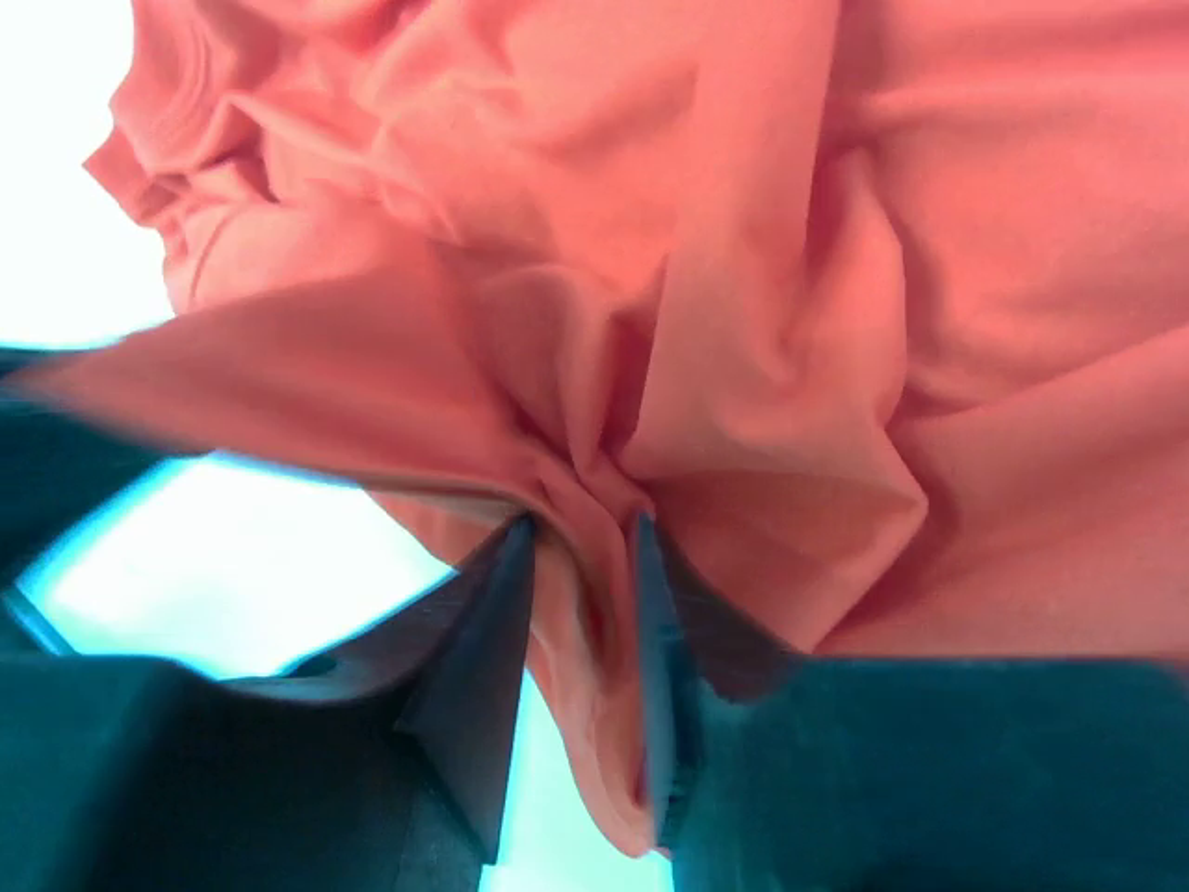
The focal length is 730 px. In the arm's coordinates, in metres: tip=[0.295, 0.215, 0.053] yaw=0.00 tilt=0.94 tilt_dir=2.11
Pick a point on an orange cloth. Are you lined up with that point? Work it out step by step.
Orange cloth: pixel (814, 279)
Going straight down, the gripper lands at: (614, 523)
Offset right in the picture ≈ 0.039 m
Offset up in the picture ≈ 0.050 m
Picture right, in the arm's axes = (cos(yaw), sin(yaw)) = (cos(0.00), sin(0.00)) = (1.000, 0.000)
Picture up, in the arm's axes = (-sin(yaw), cos(yaw)) = (0.000, 1.000)
Move = offset right * picture right + offset up * picture up = 0.039 * (1.000, 0.000) + 0.050 * (0.000, 1.000) = (0.039, 0.050) m
Goal = tip + move = (0.295, 0.215) + (0.039, 0.050) = (0.334, 0.265) m
Distance to move = sqrt(0.039^2 + 0.050^2) = 0.063 m
Lined up (within 0.02 m)? 0.063 >= 0.02, so no
